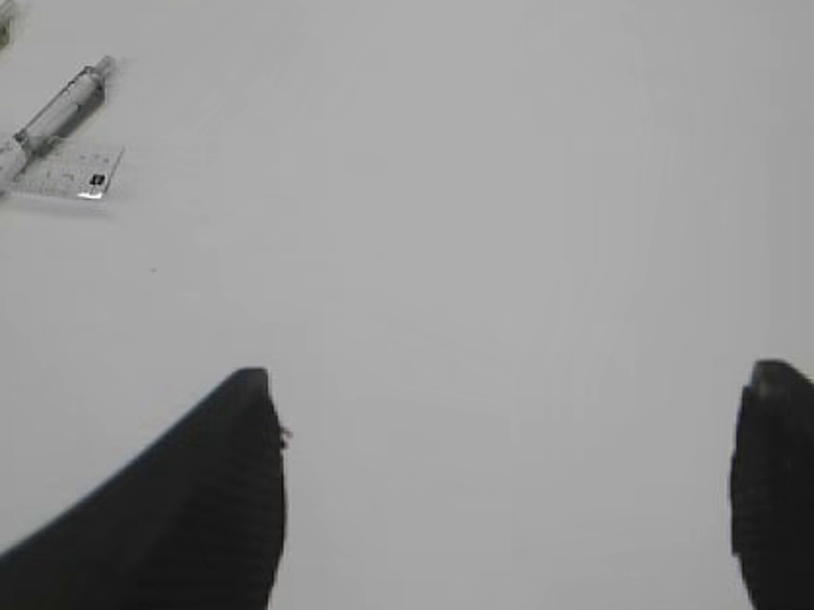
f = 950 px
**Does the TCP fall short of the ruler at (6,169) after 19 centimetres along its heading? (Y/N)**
Y.

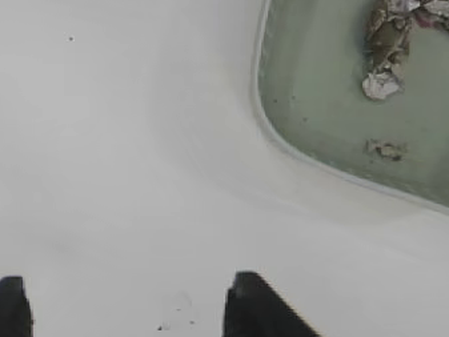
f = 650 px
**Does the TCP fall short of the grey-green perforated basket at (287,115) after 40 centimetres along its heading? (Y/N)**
N.

